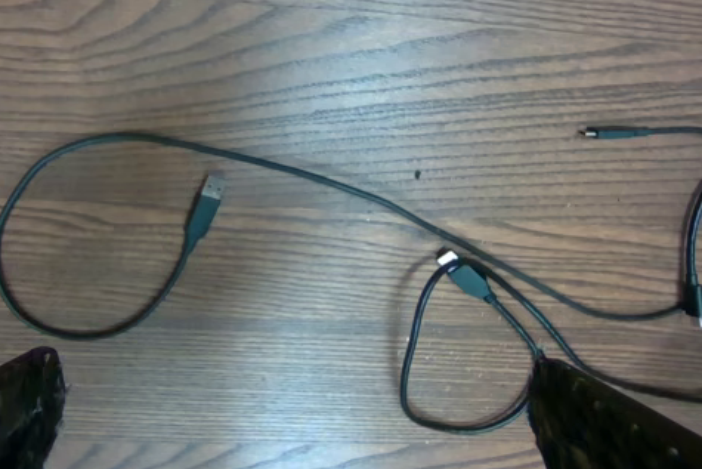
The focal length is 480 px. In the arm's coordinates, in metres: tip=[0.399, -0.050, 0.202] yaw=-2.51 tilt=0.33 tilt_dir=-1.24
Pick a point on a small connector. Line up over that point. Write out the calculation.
Small connector: pixel (609, 132)
Where the gripper would land: (269, 214)
Gap right in the image ≈ 0.222 m
Gap up in the image ≈ 0.053 m
Image right, in the arm's axes = (cos(yaw), sin(yaw)) = (cos(-2.51), sin(-2.51)) = (-0.807, -0.590)
Image up, in the arm's axes = (-sin(yaw), cos(yaw)) = (0.590, -0.807)
Move = gap right · image right + gap up · image up = 0.222 · (-0.807, -0.590) + 0.053 · (0.590, -0.807) = (-0.148, -0.174) m
Target = tip + move = (0.399, -0.050) + (-0.148, -0.174) = (0.251, -0.224) m
Length of the move = √((-0.148)² + (-0.174)²) = 0.228 m
Lined up before the move (within 0.02 m)? 0.228 ≥ 0.02, so no
